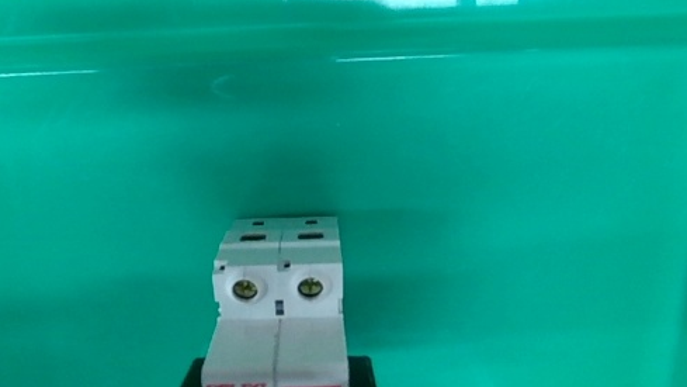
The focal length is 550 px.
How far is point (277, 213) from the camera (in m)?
0.19
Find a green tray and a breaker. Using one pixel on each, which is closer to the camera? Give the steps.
Green tray: at (530, 140), depth ~ 18.2 cm
Breaker: at (274, 376), depth ~ 13.2 cm
Comparison: 13.2 < 18.2
Closer: breaker
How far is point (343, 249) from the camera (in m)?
0.19
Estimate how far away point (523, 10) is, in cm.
15.0
